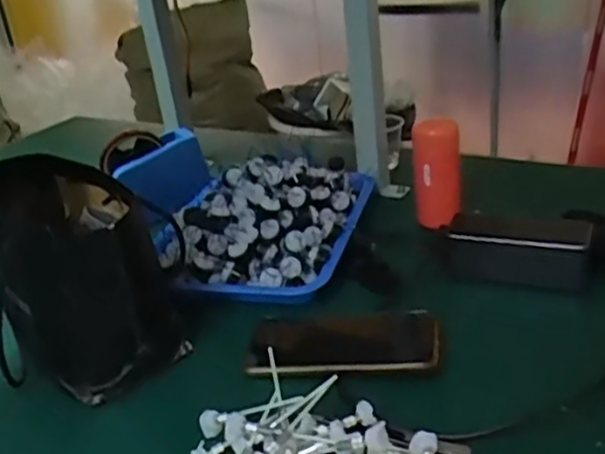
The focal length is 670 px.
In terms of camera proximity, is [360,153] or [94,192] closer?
[94,192]

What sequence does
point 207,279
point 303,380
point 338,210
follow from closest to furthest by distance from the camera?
point 303,380, point 207,279, point 338,210

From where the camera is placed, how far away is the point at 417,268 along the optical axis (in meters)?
0.684

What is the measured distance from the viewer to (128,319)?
53.5cm

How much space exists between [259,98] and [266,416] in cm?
181.3

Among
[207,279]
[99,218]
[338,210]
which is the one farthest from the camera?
[338,210]

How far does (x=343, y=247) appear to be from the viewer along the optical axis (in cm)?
68.2

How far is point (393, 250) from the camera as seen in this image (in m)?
0.696

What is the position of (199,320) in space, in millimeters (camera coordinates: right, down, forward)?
(-97, 89, 632)

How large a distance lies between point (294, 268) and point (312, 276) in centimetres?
2.2

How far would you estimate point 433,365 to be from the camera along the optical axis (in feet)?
1.757

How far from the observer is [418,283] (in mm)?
674

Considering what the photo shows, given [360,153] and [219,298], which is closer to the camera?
[219,298]

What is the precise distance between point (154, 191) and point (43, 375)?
28.6cm

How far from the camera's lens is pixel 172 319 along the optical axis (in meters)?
0.601

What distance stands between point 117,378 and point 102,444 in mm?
53

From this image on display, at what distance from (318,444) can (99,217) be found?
0.295 m

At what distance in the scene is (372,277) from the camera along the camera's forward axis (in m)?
0.681

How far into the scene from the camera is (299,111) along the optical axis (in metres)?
2.074

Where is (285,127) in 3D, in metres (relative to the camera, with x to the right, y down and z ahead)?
(-0.053, -0.319, 2.137)

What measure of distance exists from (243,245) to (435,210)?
8.63 inches

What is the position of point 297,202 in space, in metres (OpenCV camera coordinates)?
(-0.006, -0.026, 0.714)
